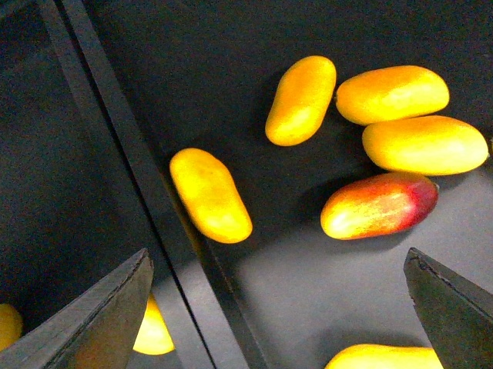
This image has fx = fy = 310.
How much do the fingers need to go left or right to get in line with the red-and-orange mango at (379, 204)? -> Roughly 117 millimetres right.
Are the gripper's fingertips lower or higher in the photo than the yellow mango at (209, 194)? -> In the photo, the gripper's fingertips appear lower than the yellow mango at (209, 194).
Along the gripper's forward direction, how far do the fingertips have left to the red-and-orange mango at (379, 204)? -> Close to 169 millimetres.
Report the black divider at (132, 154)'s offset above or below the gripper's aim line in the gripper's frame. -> The gripper should go 69 millimetres down.
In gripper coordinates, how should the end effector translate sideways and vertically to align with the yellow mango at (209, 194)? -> Move 48 millimetres left and 100 millimetres down.
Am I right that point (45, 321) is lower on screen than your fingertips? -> Yes.
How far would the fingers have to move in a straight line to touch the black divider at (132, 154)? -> 285 millimetres, roughly.
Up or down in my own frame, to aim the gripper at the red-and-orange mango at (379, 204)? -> The gripper should go down.
